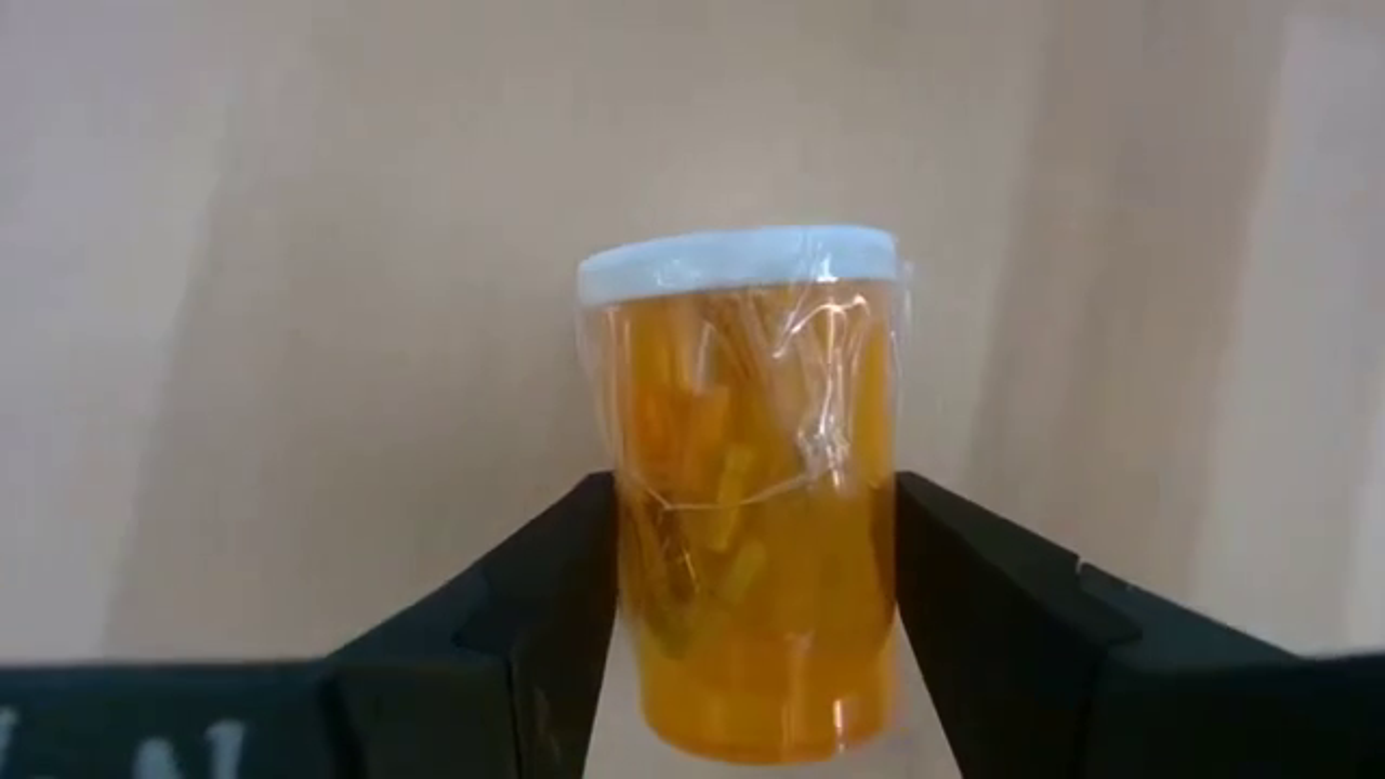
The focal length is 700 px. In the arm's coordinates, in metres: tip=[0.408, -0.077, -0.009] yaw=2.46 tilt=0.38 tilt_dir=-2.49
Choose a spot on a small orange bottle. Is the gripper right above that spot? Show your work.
Small orange bottle: at (741, 496)
Going straight down, the gripper lands at: (758, 506)
Error right in the image ≈ -0.007 m
Error up in the image ≈ 0.005 m
Image right, in the arm's axes = (cos(yaw), sin(yaw)) = (cos(2.46), sin(2.46)) = (-0.777, 0.630)
Image up, in the arm's axes = (-sin(yaw), cos(yaw)) = (-0.630, -0.777)
Move = error right × image right + error up × image up = -0.007 × (-0.777, 0.630) + 0.005 × (-0.630, -0.777) = (0.002, -0.008) m
New position = tip + move = (0.408, -0.077) + (0.002, -0.008) = (0.410, -0.085) m
Distance to move = √(0.002² + (-0.008)²) = 0.008 m
Lined up (within 0.02 m)? 0.008 < 0.02, so yes
